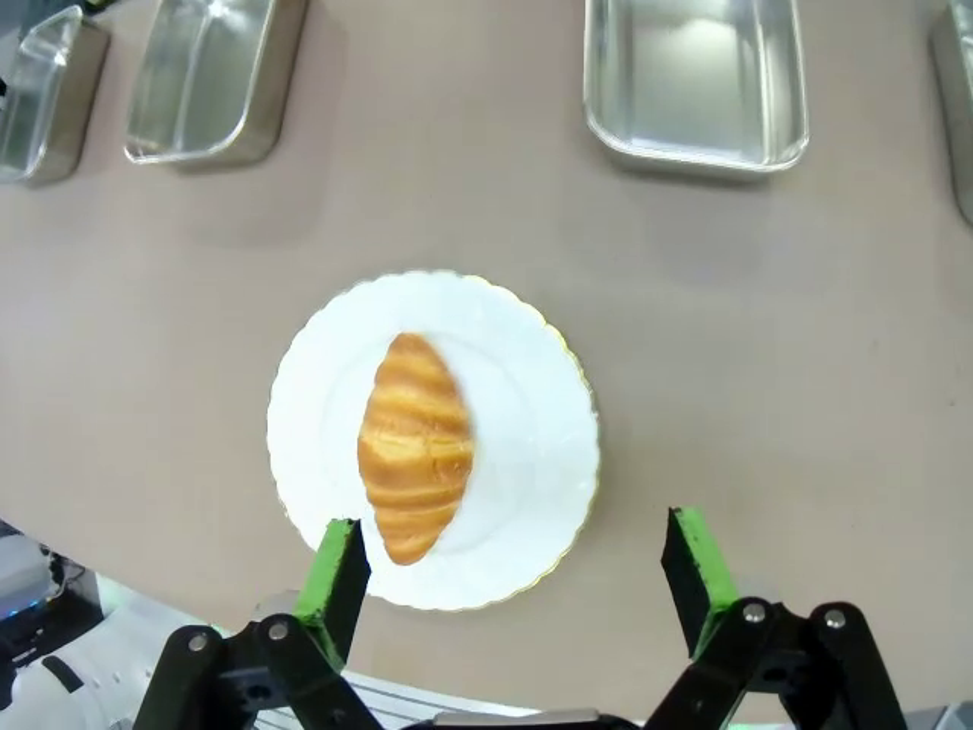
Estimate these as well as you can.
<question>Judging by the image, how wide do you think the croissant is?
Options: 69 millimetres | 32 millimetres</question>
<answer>69 millimetres</answer>
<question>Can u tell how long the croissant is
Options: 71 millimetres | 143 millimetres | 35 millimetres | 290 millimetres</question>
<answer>143 millimetres</answer>
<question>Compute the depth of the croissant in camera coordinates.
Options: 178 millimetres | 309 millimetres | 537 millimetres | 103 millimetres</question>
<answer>309 millimetres</answer>
